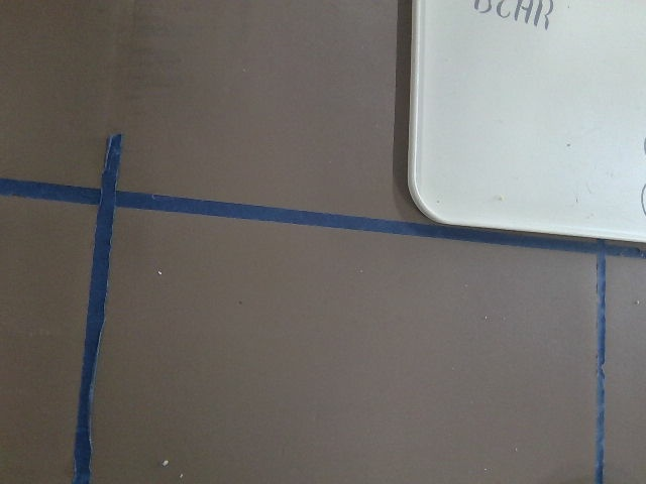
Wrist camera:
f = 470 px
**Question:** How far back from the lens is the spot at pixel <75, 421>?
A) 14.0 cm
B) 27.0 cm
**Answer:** B)

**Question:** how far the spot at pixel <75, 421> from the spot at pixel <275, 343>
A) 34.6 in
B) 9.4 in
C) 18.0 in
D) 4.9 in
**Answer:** D)

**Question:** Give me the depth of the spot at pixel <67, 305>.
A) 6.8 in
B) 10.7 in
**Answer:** B)

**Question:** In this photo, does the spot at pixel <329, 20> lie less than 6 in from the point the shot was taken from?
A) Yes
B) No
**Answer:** B)

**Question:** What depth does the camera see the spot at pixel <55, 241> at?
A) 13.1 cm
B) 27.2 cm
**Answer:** B)

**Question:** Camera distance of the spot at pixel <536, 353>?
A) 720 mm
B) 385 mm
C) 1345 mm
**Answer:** B)

